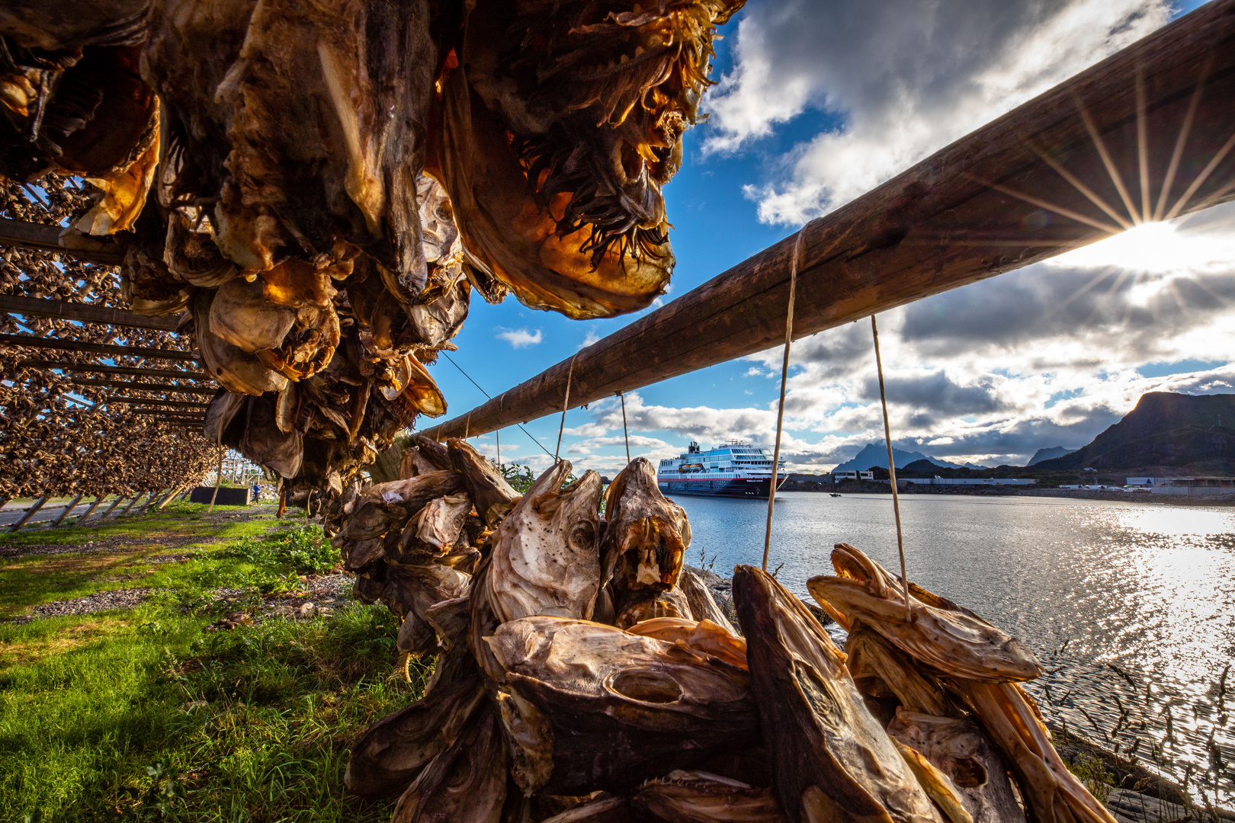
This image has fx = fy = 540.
**How far into the scene is the hanging dried cod head at x=925, y=627, counting from the camera? Give it in cm.**
46 cm

**Tell me the distance from the camera to the knotted twine at x=781, y=406. Give it in cm.**
51 cm

**is the point at x=637, y=587 behind the point at x=989, y=667 depth-wise
(yes/no)**
yes

**Tell me the distance from the camera to the point at x=364, y=46. Give it in cm.**
41 cm

**Could you estimate how far the point at x=568, y=679 is from the camera? Give it in cm.**
42 cm

